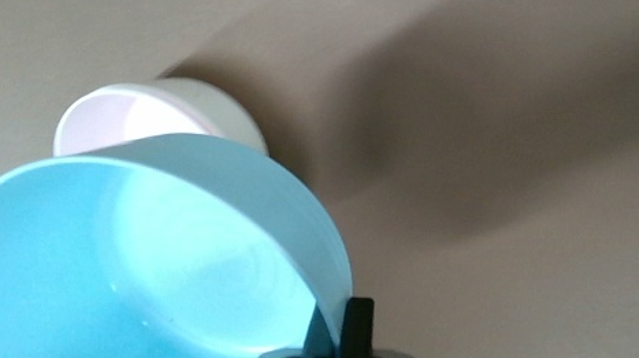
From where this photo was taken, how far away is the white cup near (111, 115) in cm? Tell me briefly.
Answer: Close to 31.0 centimeters.
